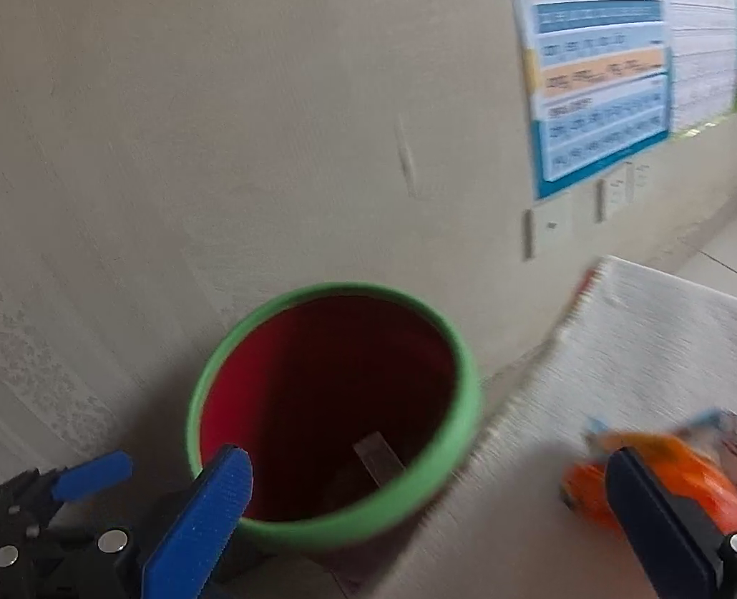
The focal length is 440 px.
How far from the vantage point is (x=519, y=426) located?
0.28m

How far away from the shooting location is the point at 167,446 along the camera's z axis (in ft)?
1.65

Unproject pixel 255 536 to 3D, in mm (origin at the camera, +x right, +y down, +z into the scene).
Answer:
(-77, 149, 246)

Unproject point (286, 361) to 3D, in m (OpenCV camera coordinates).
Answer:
(-0.084, 0.062, 0.440)

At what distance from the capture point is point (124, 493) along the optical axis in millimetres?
495

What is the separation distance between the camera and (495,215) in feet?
1.89

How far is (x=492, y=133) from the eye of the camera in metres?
0.51

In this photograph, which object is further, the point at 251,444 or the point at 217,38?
the point at 251,444

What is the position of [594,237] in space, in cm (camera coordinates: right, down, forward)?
(40.2, -11.8, 71.0)

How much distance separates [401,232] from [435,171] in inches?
3.32

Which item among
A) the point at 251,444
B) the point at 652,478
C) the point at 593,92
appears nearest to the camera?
the point at 652,478

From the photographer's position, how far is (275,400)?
0.45m

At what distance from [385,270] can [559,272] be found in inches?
13.88

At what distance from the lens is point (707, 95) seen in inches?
26.83

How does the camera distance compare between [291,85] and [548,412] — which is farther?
[291,85]

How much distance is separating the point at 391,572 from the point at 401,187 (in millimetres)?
392

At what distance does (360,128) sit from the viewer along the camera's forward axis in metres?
0.43

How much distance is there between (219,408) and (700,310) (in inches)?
17.52

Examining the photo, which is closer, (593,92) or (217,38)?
(217,38)

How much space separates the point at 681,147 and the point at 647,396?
29.75 inches

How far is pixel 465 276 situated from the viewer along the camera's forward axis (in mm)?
606

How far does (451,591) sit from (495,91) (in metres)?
0.51

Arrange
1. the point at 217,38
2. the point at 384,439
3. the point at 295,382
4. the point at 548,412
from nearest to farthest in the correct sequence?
1. the point at 548,412
2. the point at 217,38
3. the point at 295,382
4. the point at 384,439
